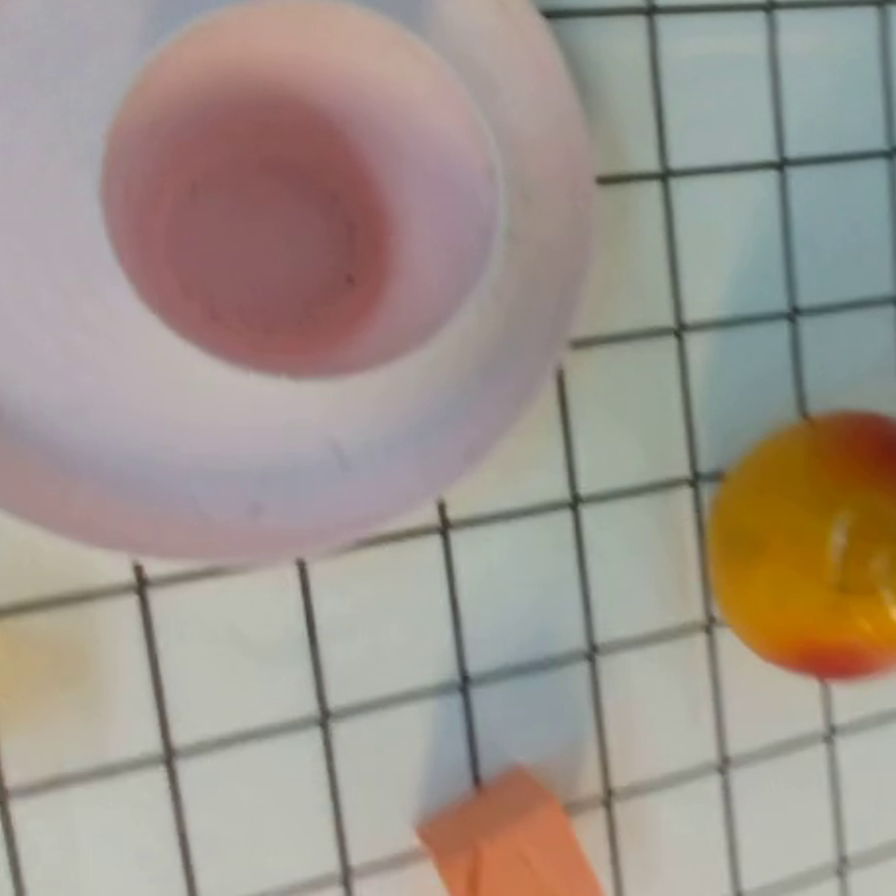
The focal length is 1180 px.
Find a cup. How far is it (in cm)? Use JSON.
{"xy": [305, 213], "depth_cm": 35.9}
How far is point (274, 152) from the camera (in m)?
0.353
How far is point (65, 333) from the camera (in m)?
0.337
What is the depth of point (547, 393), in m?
0.395
